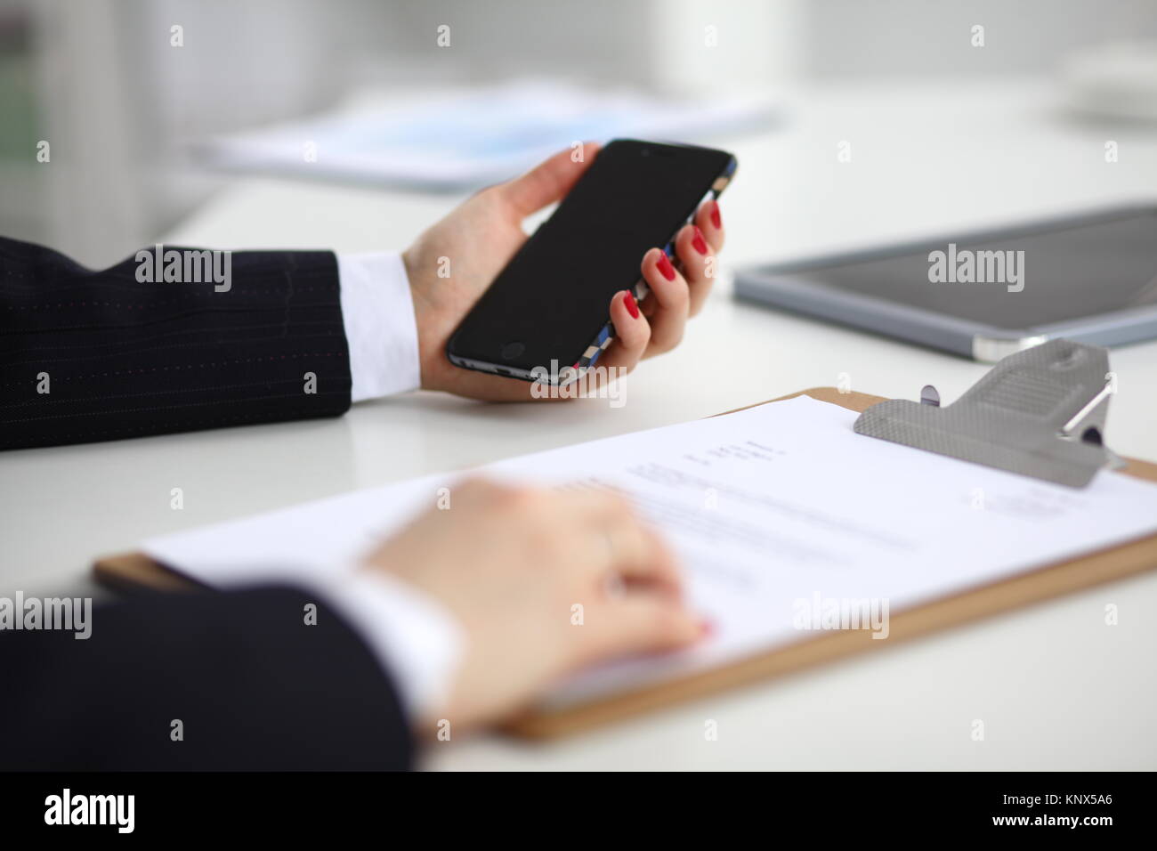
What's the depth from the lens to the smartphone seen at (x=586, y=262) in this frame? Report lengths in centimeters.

Around 83 cm.

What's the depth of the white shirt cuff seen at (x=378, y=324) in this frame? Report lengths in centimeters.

Around 83 cm.

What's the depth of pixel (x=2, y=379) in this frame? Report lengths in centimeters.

Around 78 cm.

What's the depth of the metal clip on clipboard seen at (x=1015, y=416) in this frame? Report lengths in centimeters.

Around 69 cm.

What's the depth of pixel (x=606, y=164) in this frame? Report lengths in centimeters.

Around 88 cm.

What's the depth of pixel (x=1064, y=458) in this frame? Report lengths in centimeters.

Around 67 cm.

